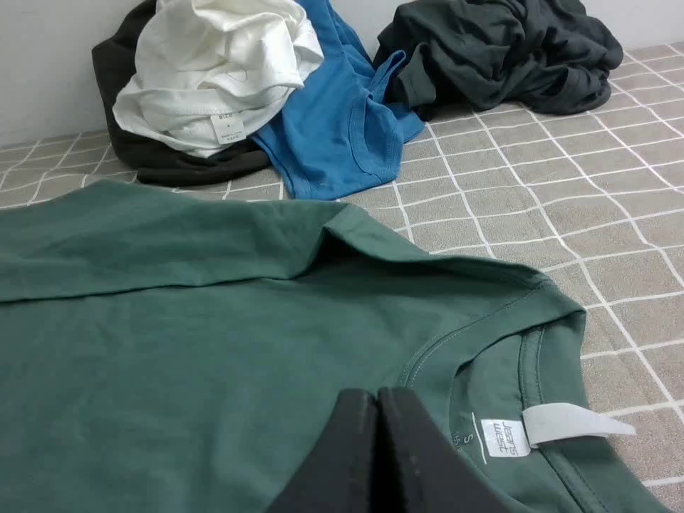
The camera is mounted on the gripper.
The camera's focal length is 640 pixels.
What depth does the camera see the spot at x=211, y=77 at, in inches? 22.9 in
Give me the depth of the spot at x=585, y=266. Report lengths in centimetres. 40.2 cm
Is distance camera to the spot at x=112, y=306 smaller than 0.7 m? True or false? true
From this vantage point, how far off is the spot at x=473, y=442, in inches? 11.5 in
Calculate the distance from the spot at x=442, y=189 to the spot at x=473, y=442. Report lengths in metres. 0.263 m
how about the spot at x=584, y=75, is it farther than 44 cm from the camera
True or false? true
